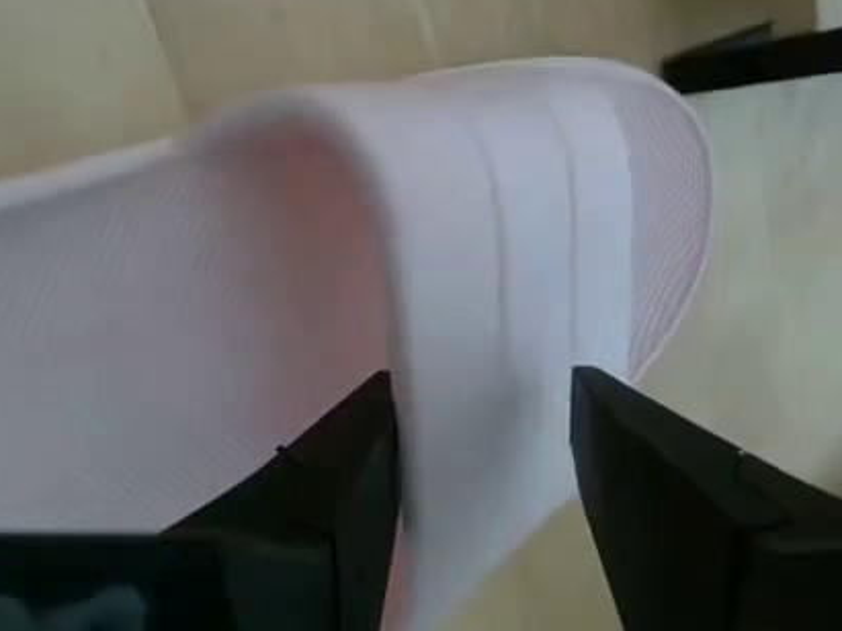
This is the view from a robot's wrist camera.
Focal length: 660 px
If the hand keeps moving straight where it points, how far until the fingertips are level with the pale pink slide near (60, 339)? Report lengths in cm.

1.6 centimeters

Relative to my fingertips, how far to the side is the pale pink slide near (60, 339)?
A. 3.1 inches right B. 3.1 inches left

B. 3.1 inches left

